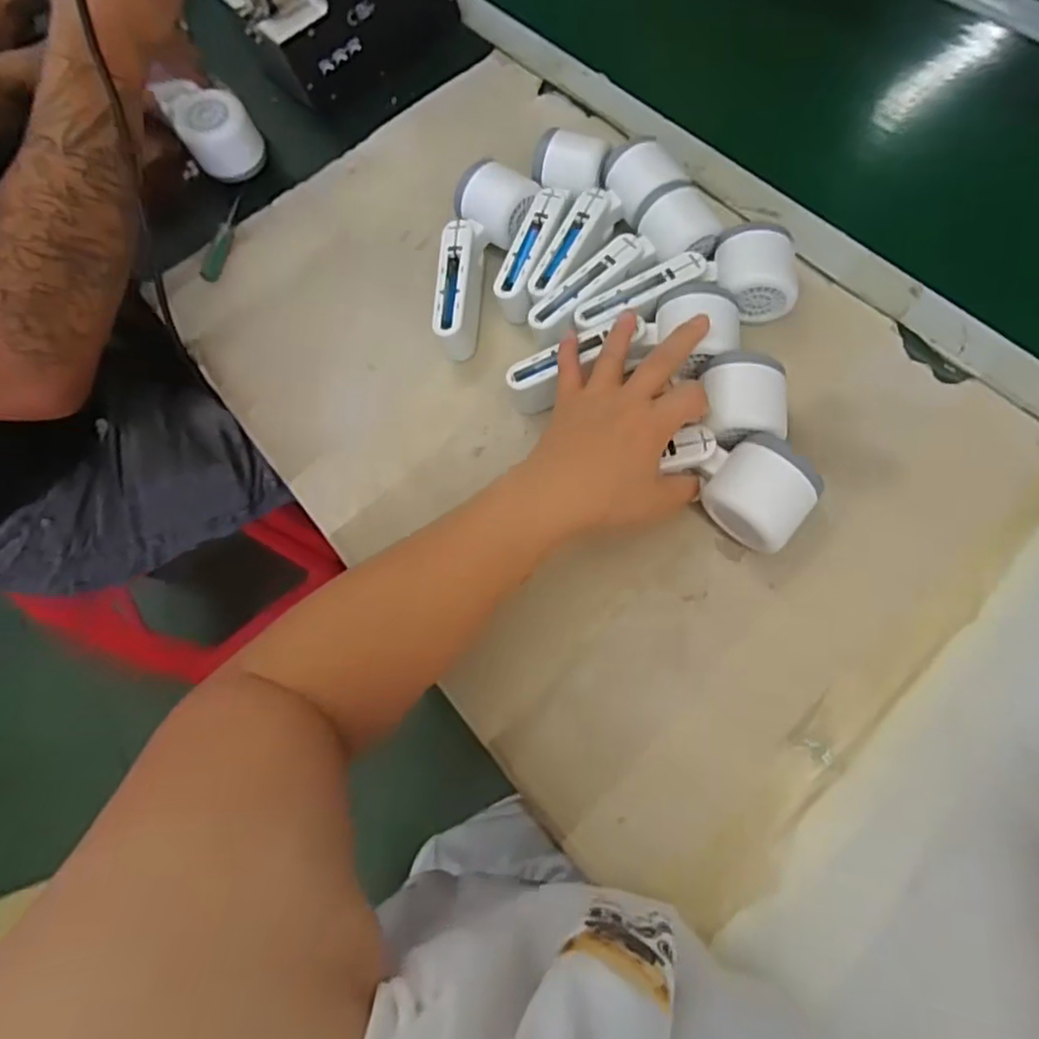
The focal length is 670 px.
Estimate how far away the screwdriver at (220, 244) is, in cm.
58.0
